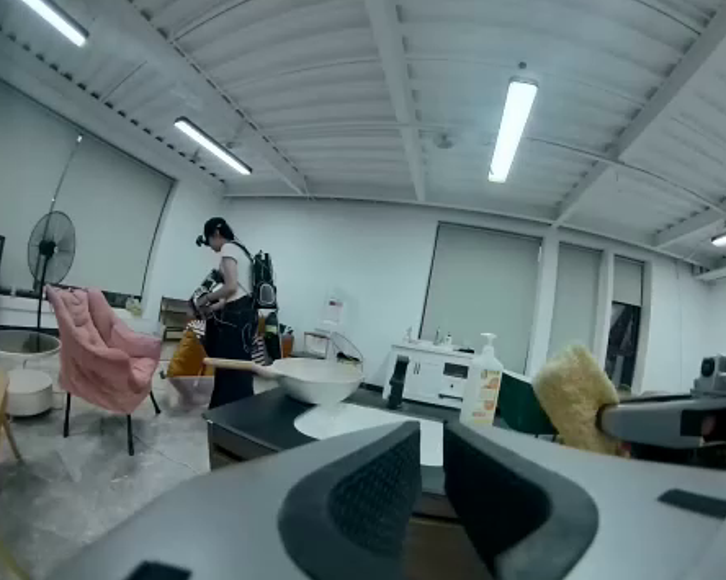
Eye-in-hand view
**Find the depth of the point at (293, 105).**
2.27 m

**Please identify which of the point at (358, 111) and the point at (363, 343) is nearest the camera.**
the point at (358, 111)

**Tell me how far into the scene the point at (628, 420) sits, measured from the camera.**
0.10 m

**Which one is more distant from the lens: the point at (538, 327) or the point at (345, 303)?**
the point at (345, 303)

